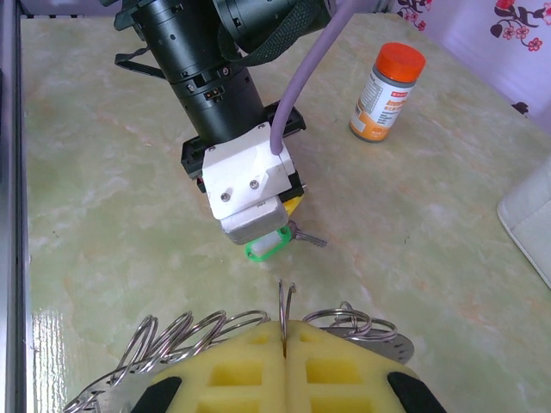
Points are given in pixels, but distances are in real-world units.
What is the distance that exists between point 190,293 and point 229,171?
122 mm

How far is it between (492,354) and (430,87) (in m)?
0.431

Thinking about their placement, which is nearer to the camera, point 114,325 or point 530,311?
point 114,325

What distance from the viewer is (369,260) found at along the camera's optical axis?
324mm

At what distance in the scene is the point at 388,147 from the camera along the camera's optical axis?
437mm

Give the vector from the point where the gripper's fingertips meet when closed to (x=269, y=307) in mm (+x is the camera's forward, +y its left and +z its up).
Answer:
(185, 9, -47)

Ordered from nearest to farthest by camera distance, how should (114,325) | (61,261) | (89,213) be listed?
(114,325) → (61,261) → (89,213)

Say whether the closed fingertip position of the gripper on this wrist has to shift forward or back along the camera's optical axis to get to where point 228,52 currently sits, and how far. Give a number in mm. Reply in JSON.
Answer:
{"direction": "forward", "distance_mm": 97}

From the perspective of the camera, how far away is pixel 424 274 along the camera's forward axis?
32.5cm

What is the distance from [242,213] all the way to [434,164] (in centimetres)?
32.8

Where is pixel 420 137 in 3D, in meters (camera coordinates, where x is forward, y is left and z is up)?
(0.462, -0.198, 0.097)

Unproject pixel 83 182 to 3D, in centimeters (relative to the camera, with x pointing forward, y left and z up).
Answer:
(32.2, 18.8, 2.3)

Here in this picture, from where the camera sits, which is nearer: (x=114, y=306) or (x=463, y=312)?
(x=114, y=306)

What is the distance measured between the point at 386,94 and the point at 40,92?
0.401m

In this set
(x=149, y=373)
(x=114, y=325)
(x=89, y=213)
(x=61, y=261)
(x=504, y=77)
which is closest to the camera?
(x=149, y=373)

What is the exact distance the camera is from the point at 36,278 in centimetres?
26.0

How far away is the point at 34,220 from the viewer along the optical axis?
0.290 meters

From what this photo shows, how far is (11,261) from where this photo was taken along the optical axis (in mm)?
268

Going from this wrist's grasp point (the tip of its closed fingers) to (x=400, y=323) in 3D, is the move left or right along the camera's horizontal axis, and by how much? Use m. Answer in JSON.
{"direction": "right", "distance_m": 0.105}

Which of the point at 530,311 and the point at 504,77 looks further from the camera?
the point at 504,77

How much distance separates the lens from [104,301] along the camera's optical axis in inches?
10.16

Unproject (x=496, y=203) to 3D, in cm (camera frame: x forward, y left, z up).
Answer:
(40.7, -26.7, 0.4)

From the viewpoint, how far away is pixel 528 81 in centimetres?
56.3

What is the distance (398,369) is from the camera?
65mm

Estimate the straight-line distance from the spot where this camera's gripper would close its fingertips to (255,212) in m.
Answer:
0.111

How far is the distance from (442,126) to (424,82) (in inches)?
4.69

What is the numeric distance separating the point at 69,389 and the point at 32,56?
1.368 ft
